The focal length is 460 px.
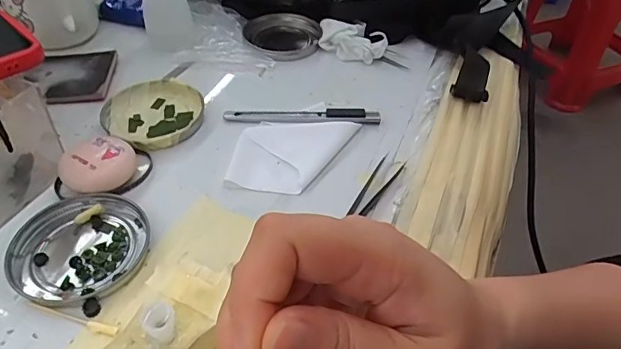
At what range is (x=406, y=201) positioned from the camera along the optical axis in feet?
1.056

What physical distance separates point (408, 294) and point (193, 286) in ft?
0.401

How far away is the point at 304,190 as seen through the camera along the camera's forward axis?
1.062 feet

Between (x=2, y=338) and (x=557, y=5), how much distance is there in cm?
211.0

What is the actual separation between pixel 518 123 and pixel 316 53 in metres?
0.197

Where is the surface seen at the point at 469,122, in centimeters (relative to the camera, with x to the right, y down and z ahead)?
(13.0, -4.3, 37.9)

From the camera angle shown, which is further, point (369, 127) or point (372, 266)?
point (369, 127)

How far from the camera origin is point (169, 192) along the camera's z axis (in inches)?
12.70

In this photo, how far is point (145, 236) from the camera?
0.295 m

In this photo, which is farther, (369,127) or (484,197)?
(369,127)

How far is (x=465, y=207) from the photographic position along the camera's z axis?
12.38 inches

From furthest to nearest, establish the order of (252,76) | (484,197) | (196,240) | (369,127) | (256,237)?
(252,76) > (369,127) > (484,197) > (196,240) > (256,237)

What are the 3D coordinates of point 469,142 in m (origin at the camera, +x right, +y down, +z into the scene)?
(0.124, -0.025, 0.360)

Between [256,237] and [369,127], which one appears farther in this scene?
[369,127]

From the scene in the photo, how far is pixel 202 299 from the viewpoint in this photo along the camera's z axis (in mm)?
229

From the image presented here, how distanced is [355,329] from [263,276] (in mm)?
36

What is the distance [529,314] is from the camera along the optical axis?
8.30 inches

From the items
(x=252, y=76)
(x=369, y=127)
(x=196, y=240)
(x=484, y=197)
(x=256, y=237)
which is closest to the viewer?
(x=256, y=237)

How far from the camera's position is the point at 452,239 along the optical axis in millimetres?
299

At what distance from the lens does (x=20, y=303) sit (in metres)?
0.260

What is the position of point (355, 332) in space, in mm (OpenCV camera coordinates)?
(14, 50, 148)

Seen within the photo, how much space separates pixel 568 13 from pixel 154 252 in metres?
2.087

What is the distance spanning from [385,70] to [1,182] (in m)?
0.321
